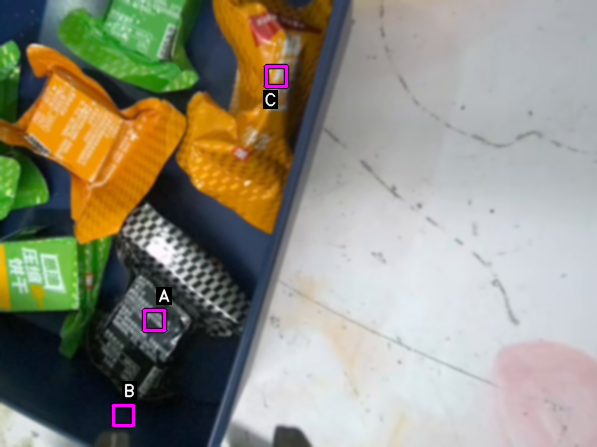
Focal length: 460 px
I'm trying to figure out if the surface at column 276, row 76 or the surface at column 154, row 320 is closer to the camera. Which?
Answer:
the surface at column 276, row 76
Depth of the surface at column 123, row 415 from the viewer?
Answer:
17.8 cm
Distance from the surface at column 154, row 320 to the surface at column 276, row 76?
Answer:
10.5 cm
